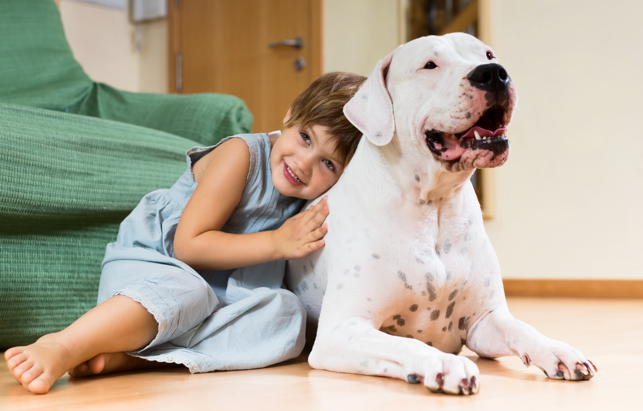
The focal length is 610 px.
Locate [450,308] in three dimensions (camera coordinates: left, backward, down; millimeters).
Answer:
(-232, -1100, 185)

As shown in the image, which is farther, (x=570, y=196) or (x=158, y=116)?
(x=570, y=196)

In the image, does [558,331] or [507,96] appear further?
[558,331]

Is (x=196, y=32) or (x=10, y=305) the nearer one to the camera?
(x=10, y=305)

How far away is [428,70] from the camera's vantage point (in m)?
1.04

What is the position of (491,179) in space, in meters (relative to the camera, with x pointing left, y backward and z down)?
(-0.84, -3.01, -0.13)

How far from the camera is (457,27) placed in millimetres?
3294

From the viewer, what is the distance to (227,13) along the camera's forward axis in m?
4.00

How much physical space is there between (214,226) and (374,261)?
39 cm

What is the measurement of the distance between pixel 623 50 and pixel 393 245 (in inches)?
88.8

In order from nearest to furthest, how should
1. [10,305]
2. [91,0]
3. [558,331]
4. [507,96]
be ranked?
1. [507,96]
2. [10,305]
3. [558,331]
4. [91,0]

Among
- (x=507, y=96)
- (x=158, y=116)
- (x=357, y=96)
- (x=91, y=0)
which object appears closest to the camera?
(x=507, y=96)

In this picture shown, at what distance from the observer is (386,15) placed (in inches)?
136

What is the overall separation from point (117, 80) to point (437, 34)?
223cm

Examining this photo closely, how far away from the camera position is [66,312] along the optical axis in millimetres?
1447

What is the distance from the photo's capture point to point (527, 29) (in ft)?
9.80

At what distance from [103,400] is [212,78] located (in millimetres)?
3445

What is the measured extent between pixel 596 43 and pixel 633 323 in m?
1.54

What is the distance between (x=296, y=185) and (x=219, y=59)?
2942 mm

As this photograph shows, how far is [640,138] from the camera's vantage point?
274 centimetres

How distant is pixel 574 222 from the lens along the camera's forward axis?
286 cm

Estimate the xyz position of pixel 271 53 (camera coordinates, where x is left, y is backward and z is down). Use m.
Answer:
(0.30, -3.72, -0.93)

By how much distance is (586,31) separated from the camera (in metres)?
2.85
